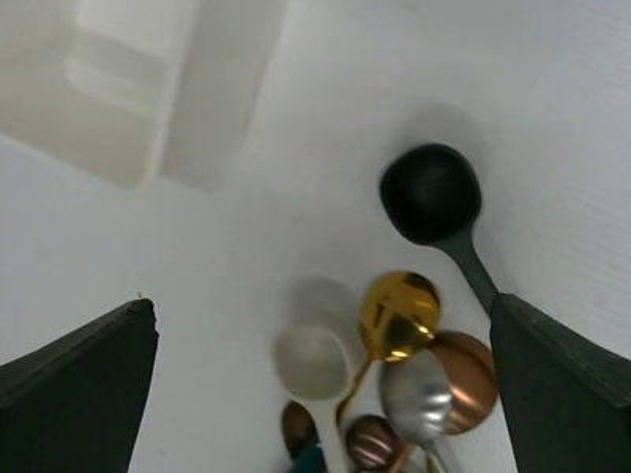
In camera coordinates, the spot at (552, 286) has a depth of twelve inches.
Between the spot at (511, 435) and the spot at (581, 177), the lens is nearest to the spot at (511, 435).
The camera is separated from the spot at (328, 78) by thirteen inches.
